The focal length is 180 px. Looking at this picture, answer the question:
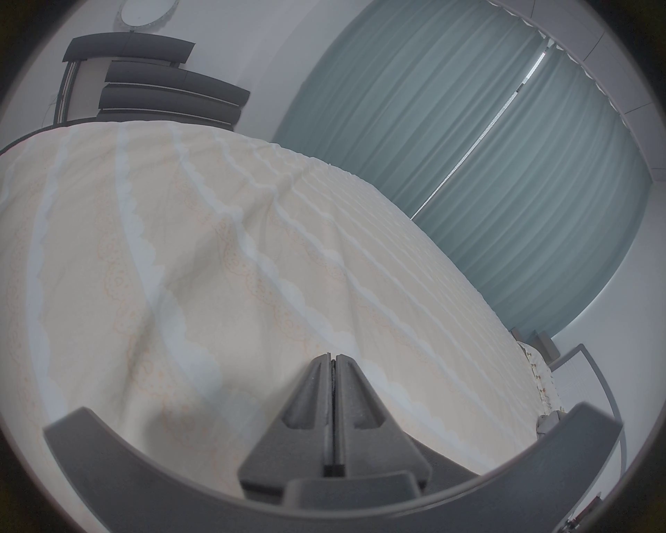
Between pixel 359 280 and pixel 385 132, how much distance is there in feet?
4.910

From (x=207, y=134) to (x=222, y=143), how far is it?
3.1cm

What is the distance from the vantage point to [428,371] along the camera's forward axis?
0.491 ft

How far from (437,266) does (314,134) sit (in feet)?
5.405

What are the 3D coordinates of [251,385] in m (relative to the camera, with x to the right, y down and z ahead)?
(-0.038, 0.056, 0.071)

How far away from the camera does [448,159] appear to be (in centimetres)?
102.8

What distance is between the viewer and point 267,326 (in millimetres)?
100

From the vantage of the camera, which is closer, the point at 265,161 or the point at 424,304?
the point at 424,304

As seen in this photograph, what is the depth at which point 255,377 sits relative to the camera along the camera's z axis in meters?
0.075

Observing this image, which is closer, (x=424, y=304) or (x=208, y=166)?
(x=208, y=166)

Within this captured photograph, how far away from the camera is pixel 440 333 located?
21.9cm

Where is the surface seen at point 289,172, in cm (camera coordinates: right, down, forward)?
(-8.0, -17.1, 30.2)

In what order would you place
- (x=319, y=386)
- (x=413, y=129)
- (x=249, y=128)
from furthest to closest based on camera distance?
(x=249, y=128), (x=413, y=129), (x=319, y=386)

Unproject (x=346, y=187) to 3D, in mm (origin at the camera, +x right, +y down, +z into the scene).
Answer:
(41, -236, 511)

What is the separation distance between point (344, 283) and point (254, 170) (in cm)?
21.9

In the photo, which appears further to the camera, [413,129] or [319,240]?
[413,129]

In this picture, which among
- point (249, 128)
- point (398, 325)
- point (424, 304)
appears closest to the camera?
point (398, 325)

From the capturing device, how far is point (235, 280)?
108 millimetres

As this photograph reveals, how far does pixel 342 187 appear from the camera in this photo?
0.482 m

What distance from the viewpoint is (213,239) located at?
0.112 meters

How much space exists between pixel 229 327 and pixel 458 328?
34.8cm

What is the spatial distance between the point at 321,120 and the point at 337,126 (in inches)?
7.58

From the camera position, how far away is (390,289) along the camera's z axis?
8.66 inches
